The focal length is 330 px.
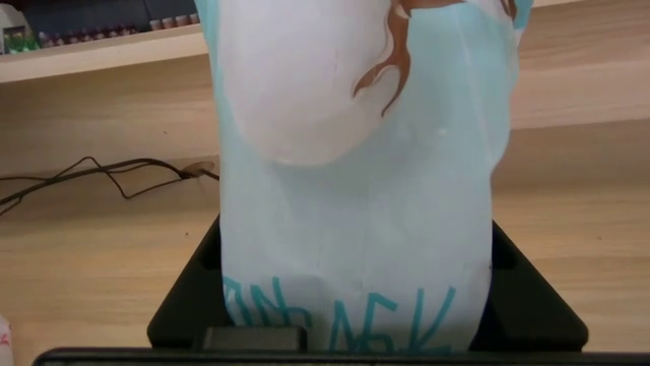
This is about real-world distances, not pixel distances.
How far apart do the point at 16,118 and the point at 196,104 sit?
28.1cm

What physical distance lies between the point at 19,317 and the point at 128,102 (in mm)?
288

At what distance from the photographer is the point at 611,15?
35.2 centimetres

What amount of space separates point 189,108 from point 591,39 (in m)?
0.490

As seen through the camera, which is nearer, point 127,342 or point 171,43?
point 127,342

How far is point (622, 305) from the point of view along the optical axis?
21.8 centimetres

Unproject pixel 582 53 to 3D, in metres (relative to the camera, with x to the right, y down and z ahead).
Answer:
(0.289, -0.147, 0.374)

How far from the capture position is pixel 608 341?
0.200 m

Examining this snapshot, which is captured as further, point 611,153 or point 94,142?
point 94,142

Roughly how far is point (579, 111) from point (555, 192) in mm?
165

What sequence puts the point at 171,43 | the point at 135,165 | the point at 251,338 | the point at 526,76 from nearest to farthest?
the point at 251,338
the point at 171,43
the point at 526,76
the point at 135,165

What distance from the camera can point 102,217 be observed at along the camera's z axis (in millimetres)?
399

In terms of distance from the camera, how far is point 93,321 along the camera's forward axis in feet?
0.879

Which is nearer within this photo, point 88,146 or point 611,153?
point 611,153

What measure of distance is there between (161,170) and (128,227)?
0.122 metres

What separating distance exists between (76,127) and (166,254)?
0.308m

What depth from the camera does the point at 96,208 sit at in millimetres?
416

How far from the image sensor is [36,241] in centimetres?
37.5

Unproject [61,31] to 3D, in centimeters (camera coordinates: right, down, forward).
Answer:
(-147.6, -85.7, 186.2)

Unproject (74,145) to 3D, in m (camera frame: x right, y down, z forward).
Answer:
(-0.382, -0.058, 0.507)

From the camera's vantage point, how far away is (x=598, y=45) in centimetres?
36.9

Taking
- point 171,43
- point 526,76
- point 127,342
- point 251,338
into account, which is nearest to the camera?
point 251,338

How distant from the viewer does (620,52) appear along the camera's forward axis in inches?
14.63
